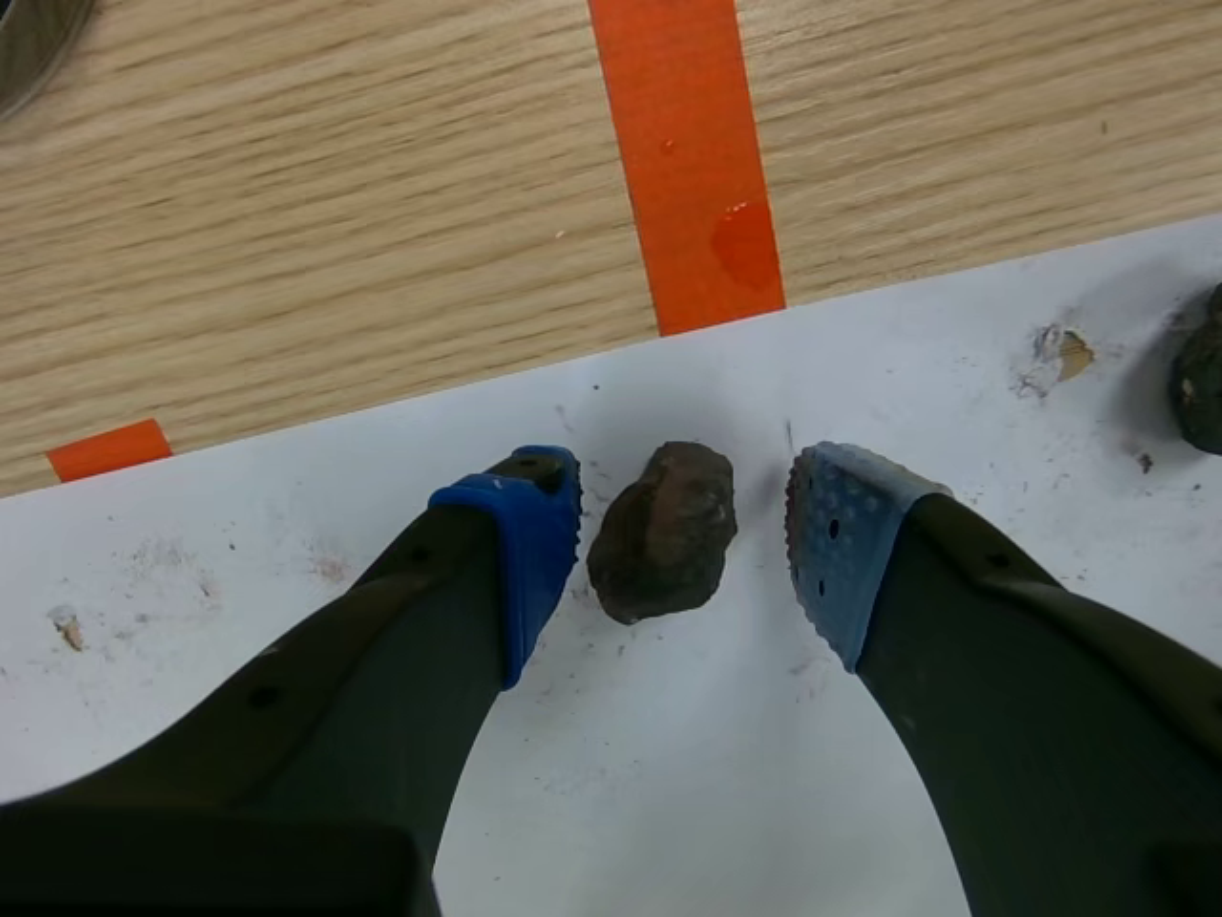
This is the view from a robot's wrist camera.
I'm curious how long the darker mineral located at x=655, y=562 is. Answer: My estimate is 1.2 inches.
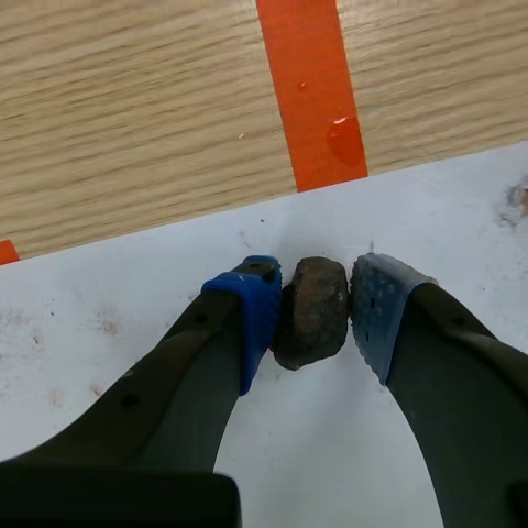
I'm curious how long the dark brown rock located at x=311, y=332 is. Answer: My estimate is 1.4 inches.
